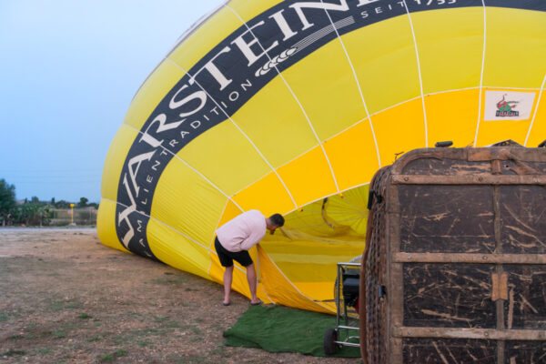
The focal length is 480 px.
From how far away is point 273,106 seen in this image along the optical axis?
4797 millimetres

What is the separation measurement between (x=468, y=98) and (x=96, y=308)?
155 inches

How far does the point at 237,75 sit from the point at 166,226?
1.97m

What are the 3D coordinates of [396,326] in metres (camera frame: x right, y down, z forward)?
(0.51, 0.59, 1.97)

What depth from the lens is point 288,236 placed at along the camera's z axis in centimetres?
570

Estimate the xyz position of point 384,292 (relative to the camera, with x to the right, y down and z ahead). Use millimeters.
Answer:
(473, 469, 2037)

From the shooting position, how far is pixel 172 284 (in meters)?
5.44

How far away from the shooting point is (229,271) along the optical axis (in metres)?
4.69

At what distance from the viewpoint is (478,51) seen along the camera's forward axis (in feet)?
15.2

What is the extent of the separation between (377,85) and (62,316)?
349cm

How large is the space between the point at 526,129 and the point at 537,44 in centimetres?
86

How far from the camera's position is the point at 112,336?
358 cm

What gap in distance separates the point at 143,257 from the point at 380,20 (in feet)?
15.6

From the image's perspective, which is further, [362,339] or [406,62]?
[406,62]

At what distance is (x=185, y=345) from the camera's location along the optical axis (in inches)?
135

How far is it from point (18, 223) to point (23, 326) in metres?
25.1

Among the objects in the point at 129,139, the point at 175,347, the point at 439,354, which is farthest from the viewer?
the point at 129,139

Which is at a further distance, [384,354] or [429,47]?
[429,47]

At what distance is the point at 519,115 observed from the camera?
181 inches

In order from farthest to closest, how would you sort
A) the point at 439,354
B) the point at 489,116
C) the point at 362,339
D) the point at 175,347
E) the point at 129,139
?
the point at 129,139 > the point at 489,116 > the point at 175,347 > the point at 362,339 > the point at 439,354

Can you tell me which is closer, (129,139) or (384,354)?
(384,354)

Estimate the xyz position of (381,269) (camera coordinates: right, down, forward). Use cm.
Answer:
(47, 38, 207)

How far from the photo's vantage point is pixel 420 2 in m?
4.73
